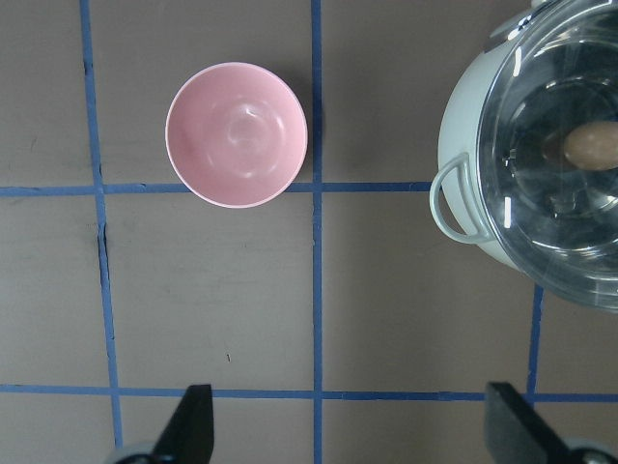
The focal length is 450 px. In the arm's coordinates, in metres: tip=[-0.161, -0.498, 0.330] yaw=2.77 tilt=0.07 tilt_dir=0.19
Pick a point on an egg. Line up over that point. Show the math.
Egg: pixel (591, 147)
Where the gripper would land: (340, 243)
Gap right in the picture: about 0.216 m
Gap up in the picture: about 0.097 m
Picture right, in the arm's axes = (cos(yaw), sin(yaw)) = (cos(2.77), sin(2.77)) = (-0.932, 0.363)
Picture up, in the arm's axes = (-sin(yaw), cos(yaw)) = (-0.363, -0.932)
Move = gap right * picture right + gap up * picture up = 0.216 * (-0.932, 0.363) + 0.097 * (-0.363, -0.932) = (-0.237, -0.012) m
New position = tip + move = (-0.161, -0.498) + (-0.237, -0.012) = (-0.398, -0.510) m
Distance to move = sqrt((-0.237)^2 + (-0.012)^2) = 0.237 m
Lined up before the move (within 0.02 m)? 0.237 >= 0.02, so no
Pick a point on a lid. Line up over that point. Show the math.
Lid: pixel (547, 173)
Where the gripper would land: (340, 243)
Gap right in the picture: about 0.193 m
Gap up in the picture: about 0.075 m
Picture right, in the arm's axes = (cos(yaw), sin(yaw)) = (cos(2.77), sin(2.77)) = (-0.932, 0.363)
Picture up, in the arm's axes = (-sin(yaw), cos(yaw)) = (-0.363, -0.932)
Move = gap right * picture right + gap up * picture up = 0.193 * (-0.932, 0.363) + 0.075 * (-0.363, -0.932) = (-0.207, 0.000) m
New position = tip + move = (-0.161, -0.498) + (-0.207, 0.000) = (-0.368, -0.498) m
Distance to move = sqrt((-0.207)^2 + 0.000^2) = 0.207 m
Lined up before the move (within 0.02 m)? 0.207 >= 0.02, so no
